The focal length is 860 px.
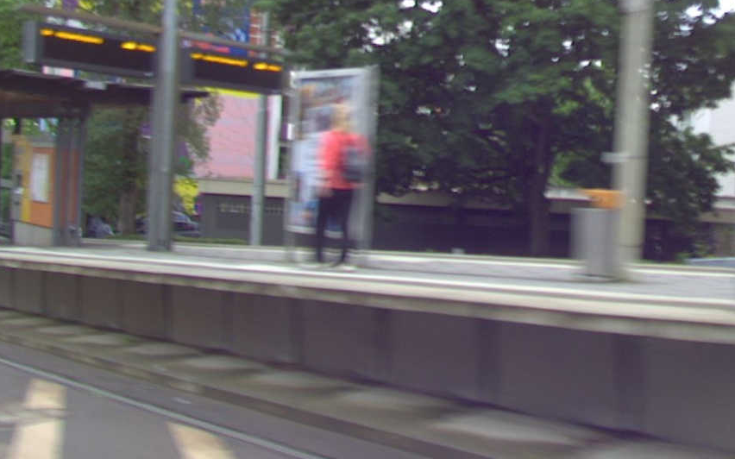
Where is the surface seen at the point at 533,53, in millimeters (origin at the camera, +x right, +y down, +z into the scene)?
(4142, -4239, 20959)

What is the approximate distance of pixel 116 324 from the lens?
915 cm

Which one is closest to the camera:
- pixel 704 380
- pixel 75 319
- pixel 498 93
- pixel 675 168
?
pixel 704 380

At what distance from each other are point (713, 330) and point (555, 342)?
1.51 m

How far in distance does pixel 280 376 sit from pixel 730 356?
4324 millimetres

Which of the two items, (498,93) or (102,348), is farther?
(498,93)

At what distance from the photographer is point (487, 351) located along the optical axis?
579 centimetres

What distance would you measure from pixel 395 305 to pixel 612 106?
76.6ft

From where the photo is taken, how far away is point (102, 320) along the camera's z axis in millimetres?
9409

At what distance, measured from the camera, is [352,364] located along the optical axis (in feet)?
22.2

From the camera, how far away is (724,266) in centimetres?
3251

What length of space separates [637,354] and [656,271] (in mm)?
28681

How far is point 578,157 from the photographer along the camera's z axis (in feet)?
97.5

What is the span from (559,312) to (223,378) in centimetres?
341

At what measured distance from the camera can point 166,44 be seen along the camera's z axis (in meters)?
36.1

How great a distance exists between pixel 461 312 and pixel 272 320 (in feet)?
6.49

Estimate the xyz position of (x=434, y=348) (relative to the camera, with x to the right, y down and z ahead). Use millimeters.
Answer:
(479, 800, 5980)

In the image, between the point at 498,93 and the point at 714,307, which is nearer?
the point at 714,307

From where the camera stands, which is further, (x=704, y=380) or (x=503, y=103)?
(x=503, y=103)

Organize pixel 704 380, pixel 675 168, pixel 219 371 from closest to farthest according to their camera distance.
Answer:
1. pixel 704 380
2. pixel 219 371
3. pixel 675 168

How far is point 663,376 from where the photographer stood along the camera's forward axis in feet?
14.5

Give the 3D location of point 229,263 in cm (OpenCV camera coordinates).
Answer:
(-512, 125, 3469)

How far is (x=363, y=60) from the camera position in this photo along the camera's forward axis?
22813 mm
